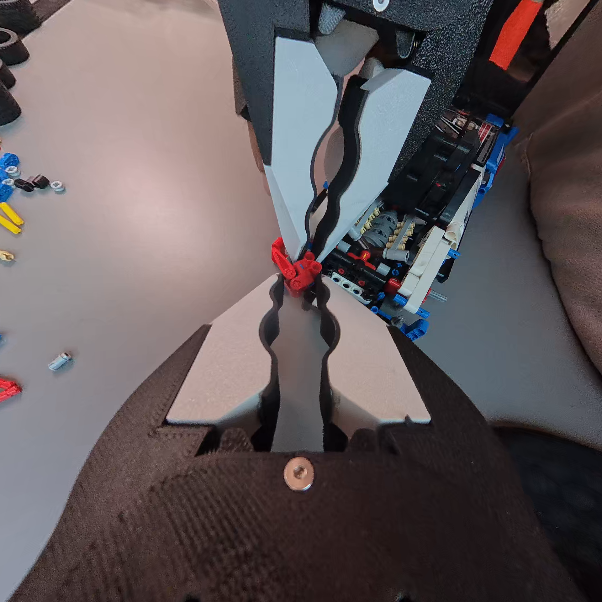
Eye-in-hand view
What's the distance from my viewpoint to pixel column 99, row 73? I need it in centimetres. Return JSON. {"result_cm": 27.2}
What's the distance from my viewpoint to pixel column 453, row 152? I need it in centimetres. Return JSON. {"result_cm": 14.3}
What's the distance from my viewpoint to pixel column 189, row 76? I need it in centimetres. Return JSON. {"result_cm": 29.2}
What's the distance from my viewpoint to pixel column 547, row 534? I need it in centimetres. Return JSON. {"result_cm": 12.8}
